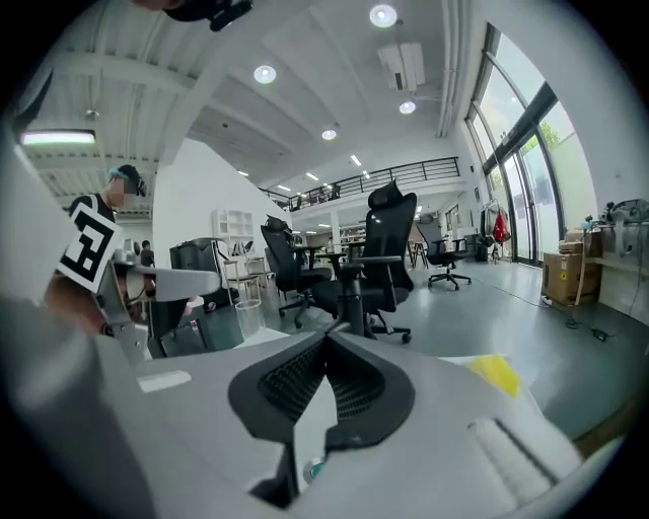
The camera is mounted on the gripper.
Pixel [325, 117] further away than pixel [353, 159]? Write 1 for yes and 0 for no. 0
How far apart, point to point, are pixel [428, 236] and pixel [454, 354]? 1.75m
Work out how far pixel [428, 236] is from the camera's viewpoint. 2.02m
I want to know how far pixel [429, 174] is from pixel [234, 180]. 5.85m
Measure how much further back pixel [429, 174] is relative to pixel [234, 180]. 0.81m
